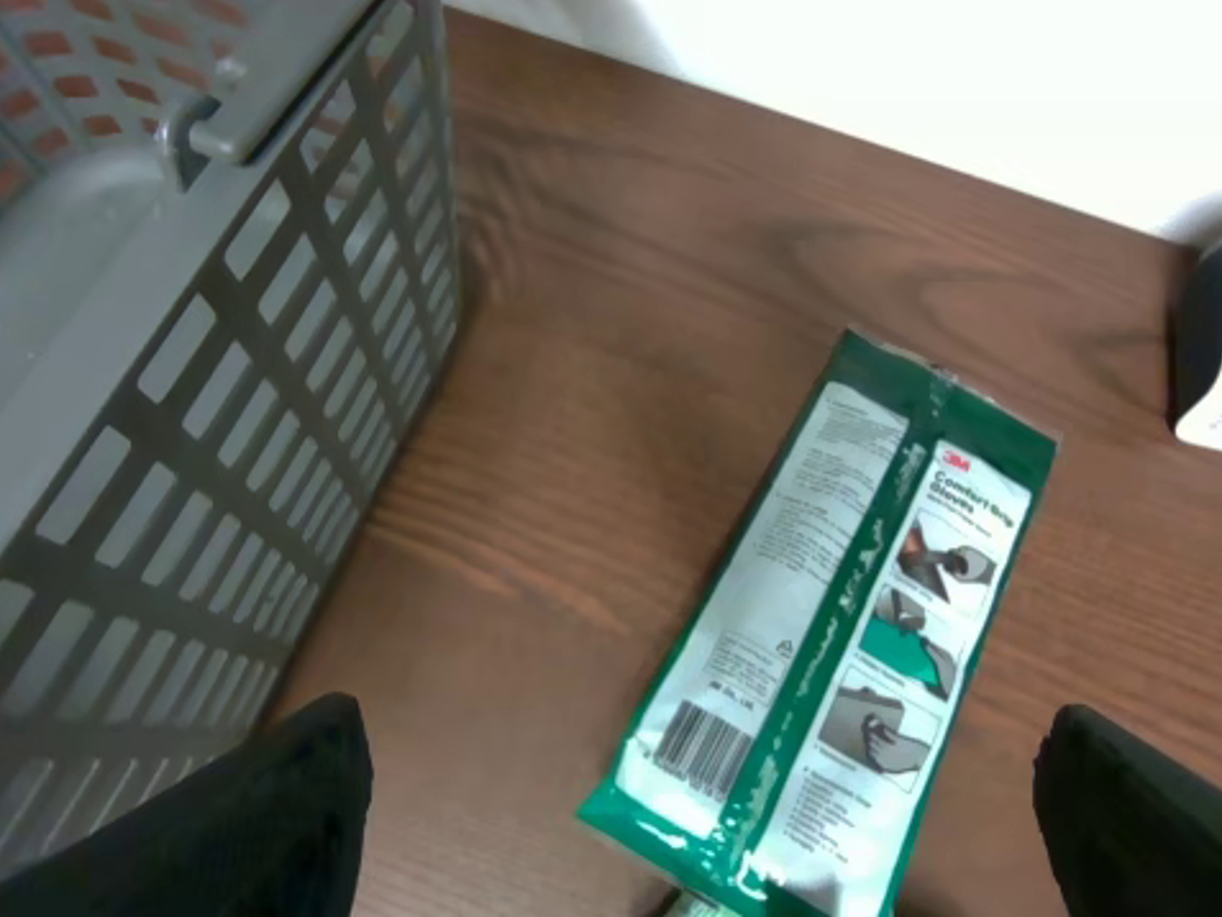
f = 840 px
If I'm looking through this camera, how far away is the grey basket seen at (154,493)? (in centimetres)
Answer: Roughly 20.8 centimetres.
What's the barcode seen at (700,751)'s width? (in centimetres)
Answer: Roughly 3.5 centimetres.
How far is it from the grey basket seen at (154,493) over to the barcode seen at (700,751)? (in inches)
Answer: Roughly 9.5 inches.
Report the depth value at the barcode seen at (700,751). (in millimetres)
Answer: Roughly 366 millimetres.
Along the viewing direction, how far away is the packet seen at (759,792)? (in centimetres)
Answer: Roughly 36.3 centimetres.
